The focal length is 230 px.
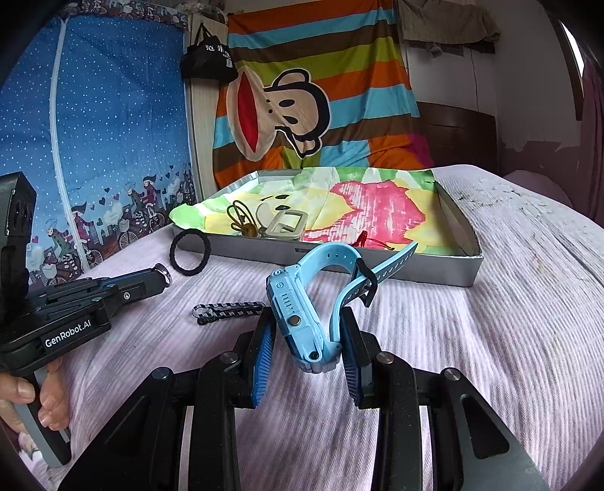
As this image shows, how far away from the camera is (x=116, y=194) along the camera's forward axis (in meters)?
0.656

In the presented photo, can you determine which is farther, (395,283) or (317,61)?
(317,61)

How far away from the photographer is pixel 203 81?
103.3 cm

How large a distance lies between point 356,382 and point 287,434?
0.221 feet

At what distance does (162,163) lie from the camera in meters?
0.870

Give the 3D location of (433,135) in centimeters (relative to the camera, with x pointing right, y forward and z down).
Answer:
(87.2, 123.0, -80.3)

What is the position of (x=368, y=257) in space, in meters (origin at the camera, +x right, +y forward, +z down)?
(0.055, 0.191, 0.003)

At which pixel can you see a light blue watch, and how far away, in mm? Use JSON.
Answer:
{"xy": [298, 302], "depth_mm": 101}

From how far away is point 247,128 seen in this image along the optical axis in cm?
122.7

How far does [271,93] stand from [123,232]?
3.959 ft

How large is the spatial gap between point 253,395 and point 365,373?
4.0cm

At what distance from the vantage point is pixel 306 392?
0.121 metres

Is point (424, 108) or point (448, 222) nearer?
point (448, 222)

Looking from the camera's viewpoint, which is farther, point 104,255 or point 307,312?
point 104,255

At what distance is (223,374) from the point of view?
0.068 metres

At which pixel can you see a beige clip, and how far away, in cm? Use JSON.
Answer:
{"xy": [283, 225], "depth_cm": 24.0}

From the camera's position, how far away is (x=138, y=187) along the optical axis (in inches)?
29.77

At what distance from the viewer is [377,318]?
155 mm

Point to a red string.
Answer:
(363,239)
